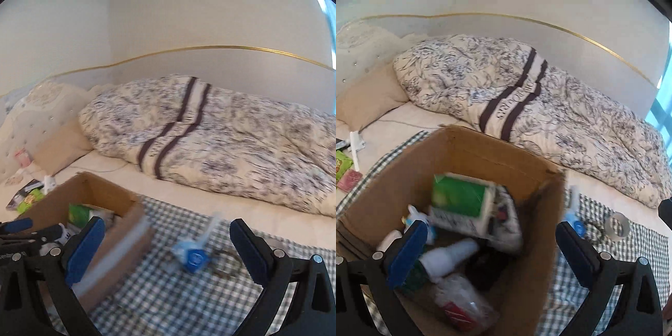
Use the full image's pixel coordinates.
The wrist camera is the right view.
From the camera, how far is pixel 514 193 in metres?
0.310

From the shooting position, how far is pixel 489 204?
0.230m

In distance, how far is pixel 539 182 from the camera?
10.78 inches

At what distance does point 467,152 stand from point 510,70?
576 mm

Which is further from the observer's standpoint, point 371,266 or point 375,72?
point 375,72

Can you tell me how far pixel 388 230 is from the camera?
0.188 metres

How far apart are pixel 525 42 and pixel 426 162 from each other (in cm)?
118.5

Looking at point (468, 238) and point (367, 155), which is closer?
point (468, 238)

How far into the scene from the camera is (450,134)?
27.3 cm

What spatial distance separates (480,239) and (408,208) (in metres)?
0.134

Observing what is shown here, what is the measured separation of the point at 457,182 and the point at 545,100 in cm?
65.7

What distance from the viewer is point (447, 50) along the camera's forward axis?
22.71 inches

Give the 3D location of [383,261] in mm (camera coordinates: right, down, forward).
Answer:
(-58, 46, 51)

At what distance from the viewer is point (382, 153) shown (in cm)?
36.6

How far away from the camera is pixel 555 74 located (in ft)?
2.493

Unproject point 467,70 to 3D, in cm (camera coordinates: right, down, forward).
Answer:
(-16.1, -45.9, 63.4)

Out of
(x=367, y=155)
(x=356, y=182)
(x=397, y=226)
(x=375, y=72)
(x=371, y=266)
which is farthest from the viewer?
(x=375, y=72)
